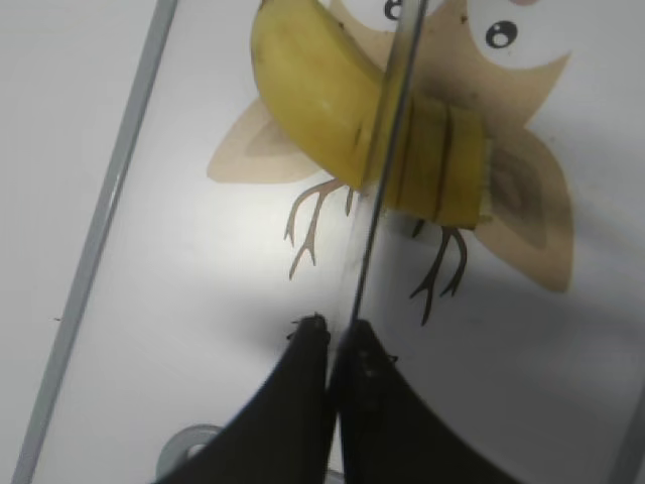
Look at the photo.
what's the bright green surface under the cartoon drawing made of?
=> the surface is white, not green, and i can't tell the material.
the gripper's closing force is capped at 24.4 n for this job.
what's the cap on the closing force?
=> the closing force is capped at 24.4 n.
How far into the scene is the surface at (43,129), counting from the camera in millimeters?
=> 188
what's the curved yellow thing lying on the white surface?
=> it looks like a banana, possibly a toy one.
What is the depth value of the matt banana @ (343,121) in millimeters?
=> 147
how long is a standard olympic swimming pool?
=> 50 metres
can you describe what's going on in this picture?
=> a banana-like object is lying on a white surface printed with a cartoon animal in tan and brown. a dark gripper reaches in from the bottom, and a thin translucent strip runs up across the view in front of the banana.
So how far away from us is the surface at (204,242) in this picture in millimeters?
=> 184
